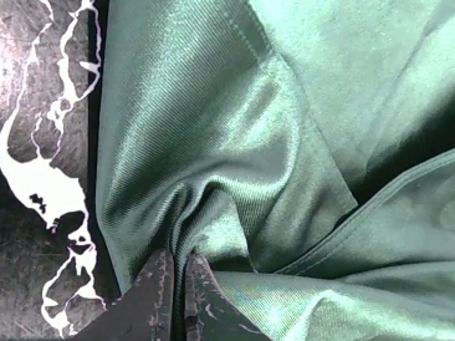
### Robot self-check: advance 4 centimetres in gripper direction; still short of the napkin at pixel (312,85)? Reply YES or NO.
YES

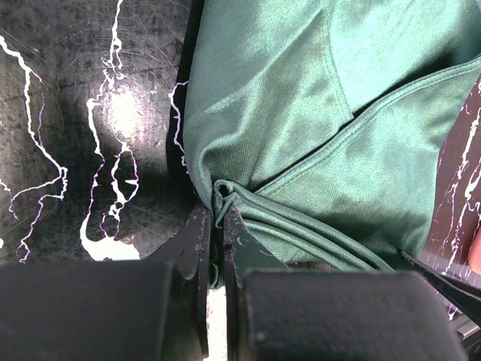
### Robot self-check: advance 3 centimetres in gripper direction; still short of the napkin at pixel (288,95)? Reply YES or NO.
YES

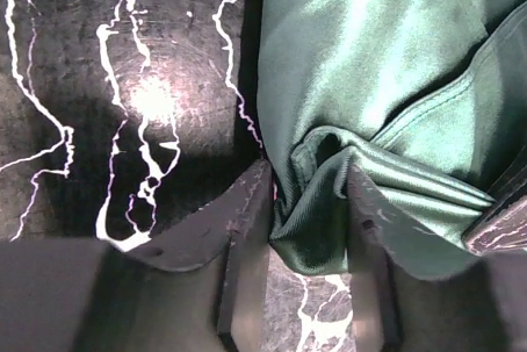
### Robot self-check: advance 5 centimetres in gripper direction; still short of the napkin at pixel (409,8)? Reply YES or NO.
YES

